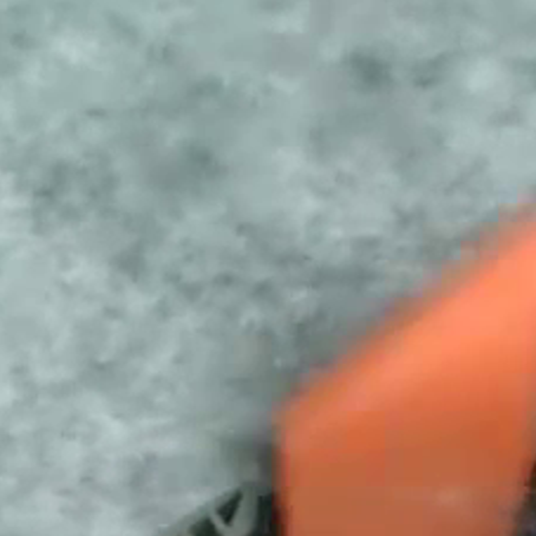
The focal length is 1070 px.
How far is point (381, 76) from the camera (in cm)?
10.2
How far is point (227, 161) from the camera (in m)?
0.108
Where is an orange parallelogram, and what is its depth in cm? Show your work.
Position in the image: (421, 430)
Opposite edges: (274, 450), (521, 513)
Apparent size = √((521 - 274)² + (513 - 450)²) = 255 px
Actual size ≈ 2.8 cm
Depth = focal length × actual size / apparent size = 1070 × 2.8 / 255 = 11.7 cm
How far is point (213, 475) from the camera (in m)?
0.130
